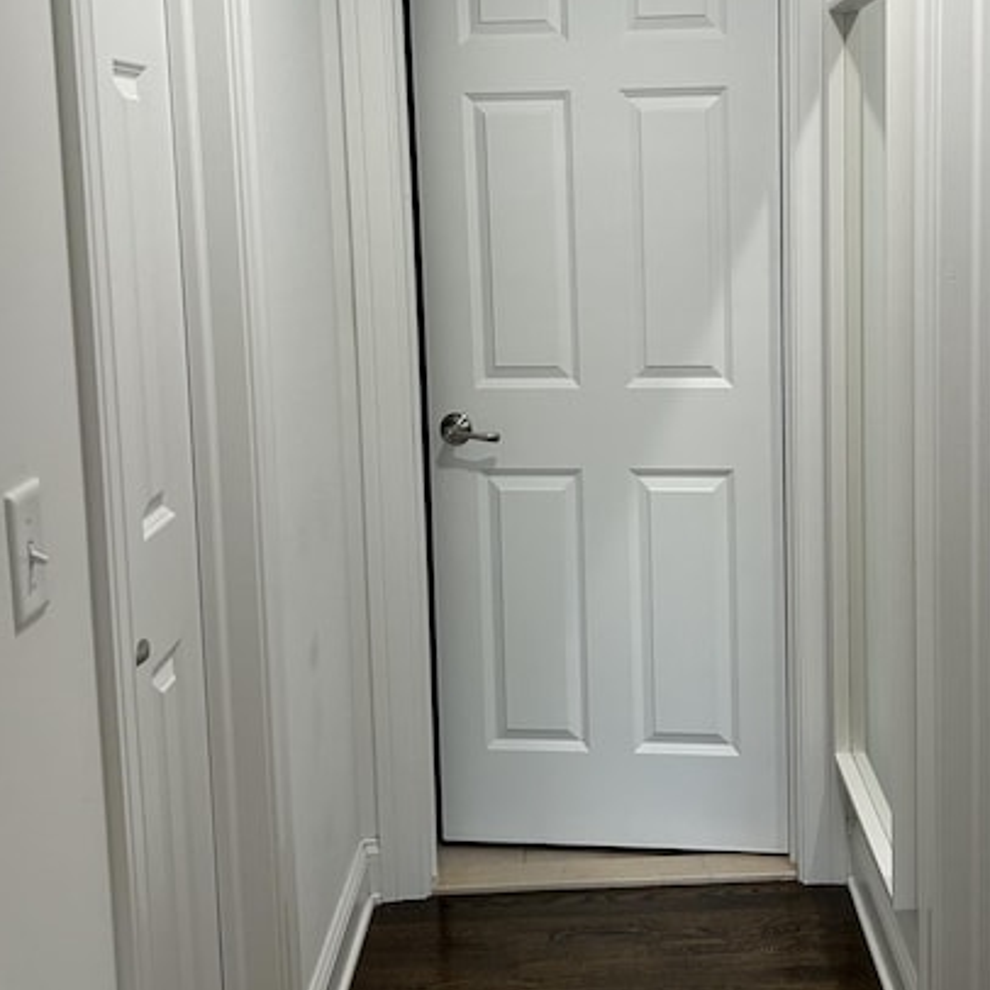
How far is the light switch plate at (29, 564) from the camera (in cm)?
134.2
